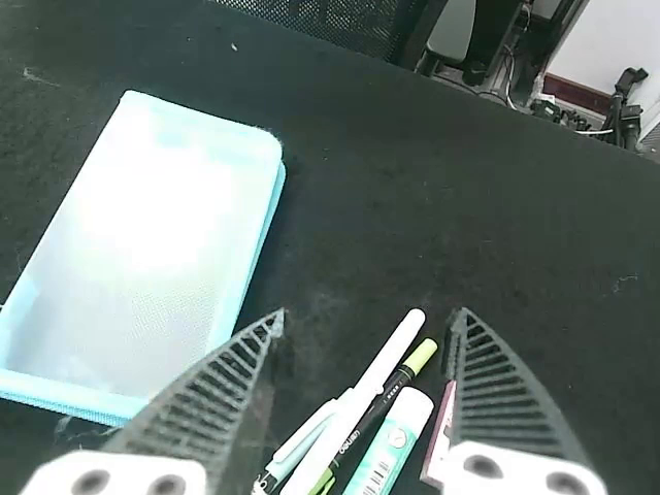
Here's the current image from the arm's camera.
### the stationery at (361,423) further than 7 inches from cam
Yep.

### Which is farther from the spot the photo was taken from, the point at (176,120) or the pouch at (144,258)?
The point at (176,120), it's more distant.

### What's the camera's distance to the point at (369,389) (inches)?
10.2 inches.

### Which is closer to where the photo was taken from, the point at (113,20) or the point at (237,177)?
The point at (237,177) sits closer.

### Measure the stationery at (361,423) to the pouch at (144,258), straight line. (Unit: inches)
I get 6.6 inches.

